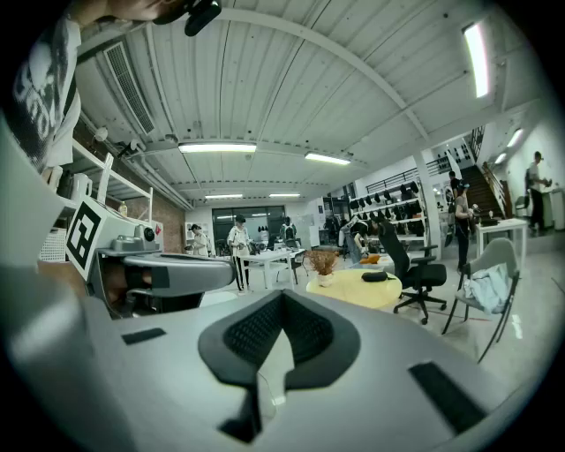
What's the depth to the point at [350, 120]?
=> 1.85m.
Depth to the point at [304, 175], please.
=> 4.10m.
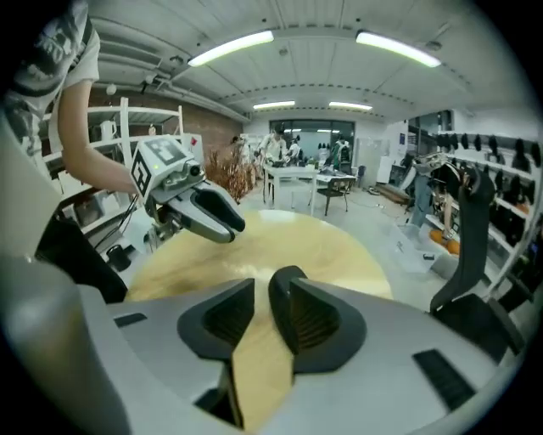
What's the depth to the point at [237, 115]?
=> 3.59m.
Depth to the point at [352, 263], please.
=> 0.25m.
